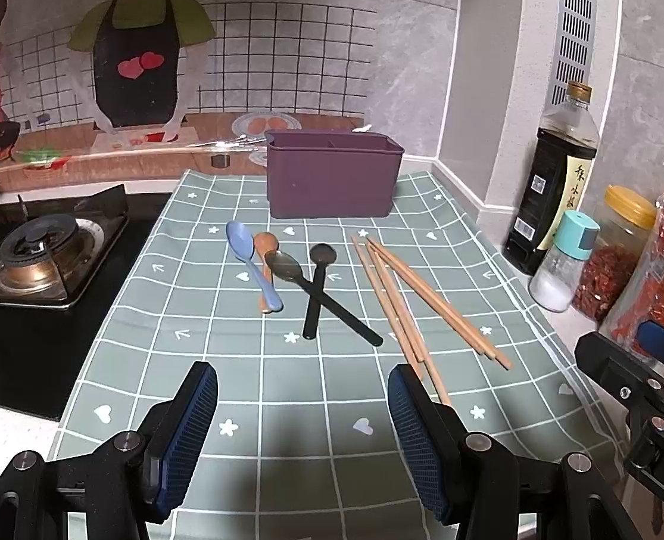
Give an estimate of the distance between pixel (322, 524) and pixel (605, 282).
(A) 230 mm
(B) 429 mm
(C) 123 mm
Answer: B
Give an estimate of the distance between pixel (355, 397) and pixel (278, 465).
(A) 85 mm
(B) 10 mm
(C) 42 mm
(D) 21 mm
Answer: A
Give an estimate of the distance between pixel (134, 294) and pixel (569, 120).
(A) 537 mm
(B) 365 mm
(C) 1164 mm
(D) 790 mm
Answer: A
depth check: pixel (569, 120) vs pixel (322, 524), which is farther
(A) pixel (322, 524)
(B) pixel (569, 120)
Answer: B
